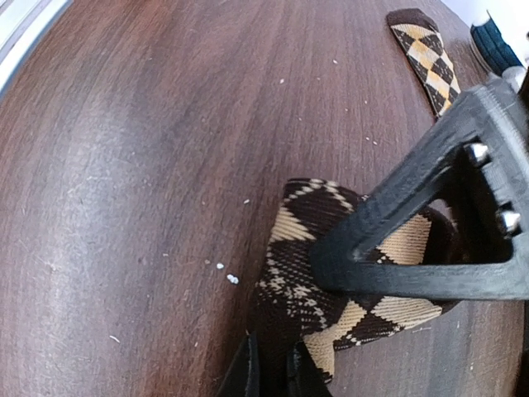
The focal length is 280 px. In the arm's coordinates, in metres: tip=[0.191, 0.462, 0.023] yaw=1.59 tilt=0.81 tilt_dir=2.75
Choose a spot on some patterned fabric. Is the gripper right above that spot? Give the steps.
Patterned fabric: pixel (417, 35)
Spot straight below the gripper: (273, 346)
Error right in the image ≈ 0.143 m
Error up in the image ≈ 0.222 m
Image right, in the arm's axes = (cos(yaw), sin(yaw)) = (cos(1.59), sin(1.59)) = (-0.019, 1.000)
Image up, in the arm's axes = (-sin(yaw), cos(yaw)) = (-1.000, -0.019)
Move = error right × image right + error up × image up = 0.143 × (-0.019, 1.000) + 0.222 × (-1.000, -0.019) = (-0.225, 0.139) m
Target = tip + move = (0.191, 0.462) + (-0.225, 0.139) = (-0.034, 0.601) m
Length of the move = √((-0.225)² + 0.139²) = 0.264 m
Lined up (within 0.02 m)? 0.264 ≥ 0.02, so no
